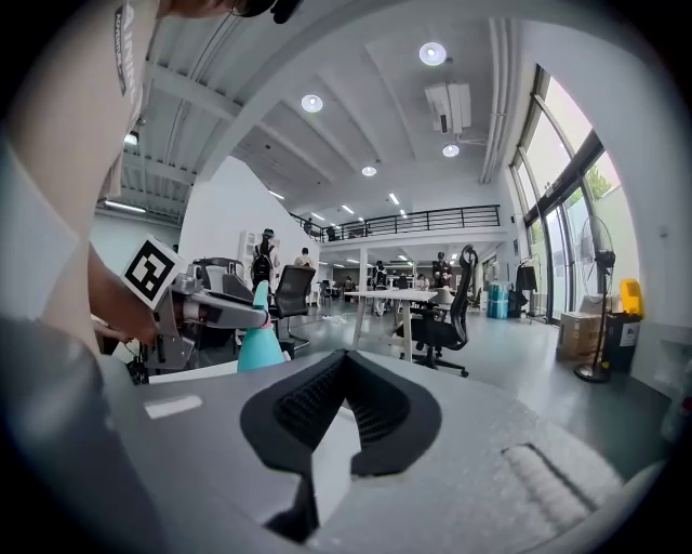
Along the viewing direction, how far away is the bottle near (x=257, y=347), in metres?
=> It's roughly 0.188 metres from the lens.
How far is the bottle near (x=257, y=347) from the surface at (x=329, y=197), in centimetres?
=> ~793.7 centimetres
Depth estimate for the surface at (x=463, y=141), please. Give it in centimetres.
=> I'd say 340.3 centimetres.
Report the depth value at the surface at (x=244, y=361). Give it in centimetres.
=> That's 18.0 centimetres.
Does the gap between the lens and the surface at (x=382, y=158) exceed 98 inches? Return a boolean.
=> True
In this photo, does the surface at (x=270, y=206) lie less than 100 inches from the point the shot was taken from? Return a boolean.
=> False
